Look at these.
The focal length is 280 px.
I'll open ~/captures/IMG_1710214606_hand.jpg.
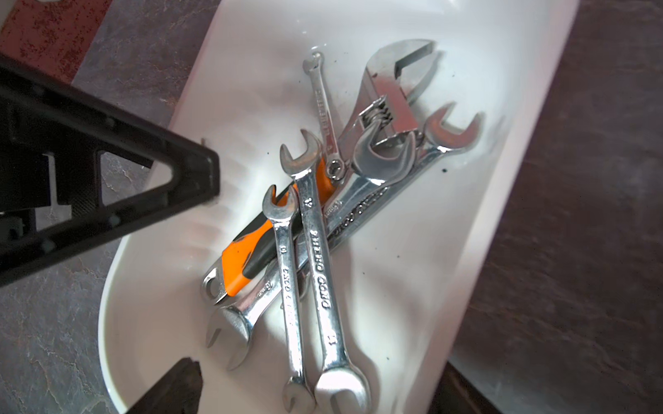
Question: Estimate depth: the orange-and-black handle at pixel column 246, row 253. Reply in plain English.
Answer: Roughly 17.1 centimetres from the viewpoint.

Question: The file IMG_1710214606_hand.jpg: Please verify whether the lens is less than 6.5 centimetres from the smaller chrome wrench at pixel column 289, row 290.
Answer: no

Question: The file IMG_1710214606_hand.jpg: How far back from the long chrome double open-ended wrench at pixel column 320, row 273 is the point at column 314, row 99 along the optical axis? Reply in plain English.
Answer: The gap is 3.9 centimetres.

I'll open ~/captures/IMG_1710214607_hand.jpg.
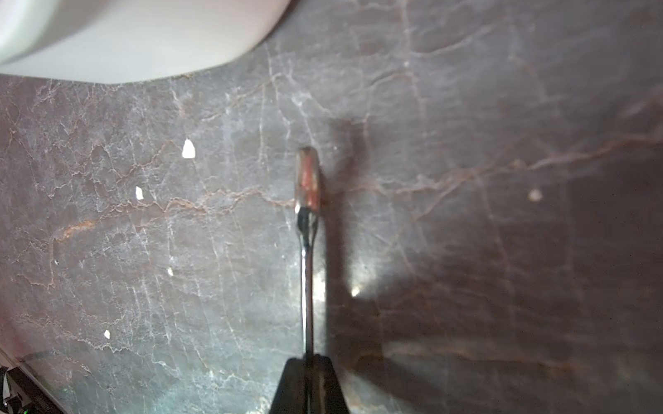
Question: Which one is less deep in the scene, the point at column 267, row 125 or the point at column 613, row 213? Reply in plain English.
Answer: Pretty sure it's the point at column 613, row 213.

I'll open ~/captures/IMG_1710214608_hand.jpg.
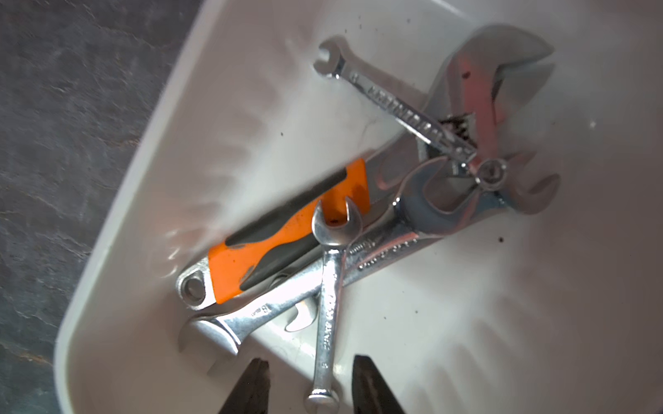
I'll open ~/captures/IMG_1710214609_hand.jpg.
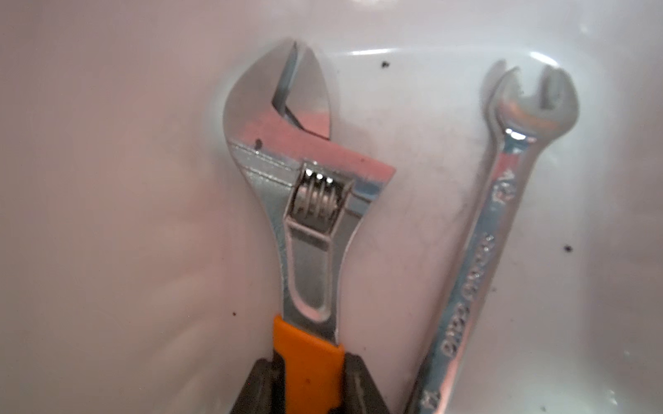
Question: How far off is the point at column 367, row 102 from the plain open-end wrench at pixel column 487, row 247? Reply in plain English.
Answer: Looks like 6.0 centimetres.

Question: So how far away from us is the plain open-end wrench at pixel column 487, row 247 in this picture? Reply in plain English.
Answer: Depth: 9.5 centimetres.

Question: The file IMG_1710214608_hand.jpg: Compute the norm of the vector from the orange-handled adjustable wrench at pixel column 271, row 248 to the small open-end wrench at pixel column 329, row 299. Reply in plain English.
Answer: Approximately 3.9 centimetres.

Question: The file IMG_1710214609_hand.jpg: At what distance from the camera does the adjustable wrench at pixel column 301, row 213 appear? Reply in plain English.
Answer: 9.2 centimetres or so.

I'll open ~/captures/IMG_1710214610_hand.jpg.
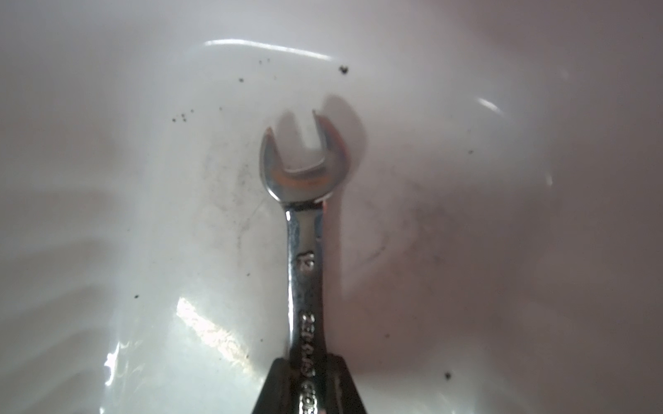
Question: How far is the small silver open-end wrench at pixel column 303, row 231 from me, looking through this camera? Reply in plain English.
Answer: That's 8.7 centimetres.

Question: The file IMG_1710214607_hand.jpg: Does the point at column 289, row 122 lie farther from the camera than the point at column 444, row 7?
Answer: yes

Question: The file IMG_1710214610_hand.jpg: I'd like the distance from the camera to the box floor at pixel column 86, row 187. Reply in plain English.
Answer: The box floor at pixel column 86, row 187 sits about 8.3 centimetres away.

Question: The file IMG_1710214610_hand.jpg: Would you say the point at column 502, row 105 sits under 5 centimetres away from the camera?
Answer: no

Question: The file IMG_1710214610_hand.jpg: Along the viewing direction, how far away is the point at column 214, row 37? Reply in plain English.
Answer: Its depth is about 7.9 centimetres.

